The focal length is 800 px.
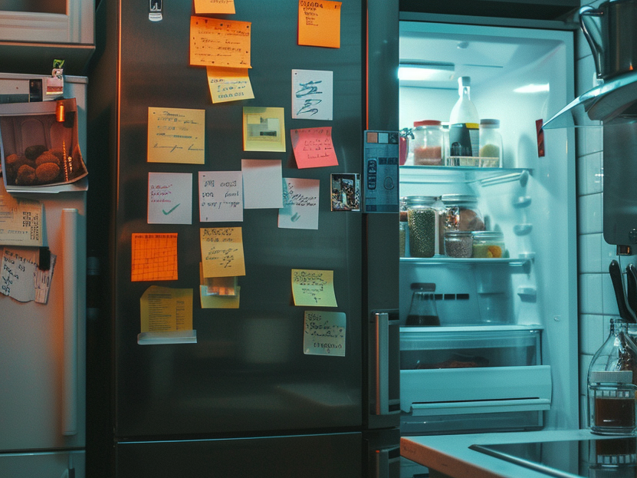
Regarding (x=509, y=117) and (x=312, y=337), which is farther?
(x=509, y=117)

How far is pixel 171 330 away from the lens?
1894 millimetres

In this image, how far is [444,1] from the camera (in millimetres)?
2377

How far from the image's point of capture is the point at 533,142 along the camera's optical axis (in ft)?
8.32

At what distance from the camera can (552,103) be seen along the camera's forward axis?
8.06 feet

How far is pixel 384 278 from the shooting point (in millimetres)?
2001

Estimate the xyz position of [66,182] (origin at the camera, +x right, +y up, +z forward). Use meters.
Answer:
(-0.60, 0.13, 1.95)

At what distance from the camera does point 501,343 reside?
2442mm

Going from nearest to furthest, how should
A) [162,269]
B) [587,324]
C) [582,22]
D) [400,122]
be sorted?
[582,22] → [162,269] → [587,324] → [400,122]

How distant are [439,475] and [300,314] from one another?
1.94 ft

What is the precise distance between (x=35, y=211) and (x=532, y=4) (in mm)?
1532

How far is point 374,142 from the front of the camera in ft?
6.61

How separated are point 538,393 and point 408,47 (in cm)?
113

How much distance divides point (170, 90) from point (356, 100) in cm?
45

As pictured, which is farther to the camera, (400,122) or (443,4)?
(400,122)

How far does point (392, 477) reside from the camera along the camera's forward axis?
196 centimetres

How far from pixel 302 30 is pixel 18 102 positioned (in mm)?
699

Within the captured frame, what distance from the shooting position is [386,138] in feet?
6.63

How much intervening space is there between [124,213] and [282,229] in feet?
1.21

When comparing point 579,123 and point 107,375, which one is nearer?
point 579,123

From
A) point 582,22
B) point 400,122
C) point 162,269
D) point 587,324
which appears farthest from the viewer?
point 400,122

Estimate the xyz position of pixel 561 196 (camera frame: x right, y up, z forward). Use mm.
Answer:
(740, 131, 2404)

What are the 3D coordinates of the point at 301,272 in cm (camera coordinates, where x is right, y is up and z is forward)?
(-4, -8, 195)
